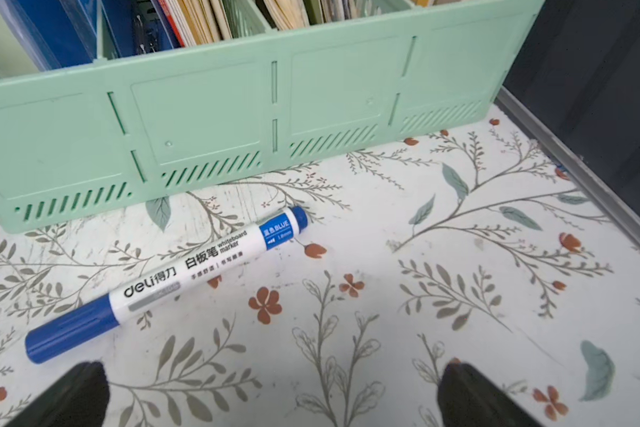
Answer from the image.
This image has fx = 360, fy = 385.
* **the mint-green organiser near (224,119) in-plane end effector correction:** 3.1 centimetres left, 2.5 centimetres up.
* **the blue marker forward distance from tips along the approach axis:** 7.6 centimetres.
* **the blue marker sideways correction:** 5.6 centimetres left.
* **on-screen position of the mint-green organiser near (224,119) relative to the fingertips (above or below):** Above.
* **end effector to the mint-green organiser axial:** 13.2 centimetres.
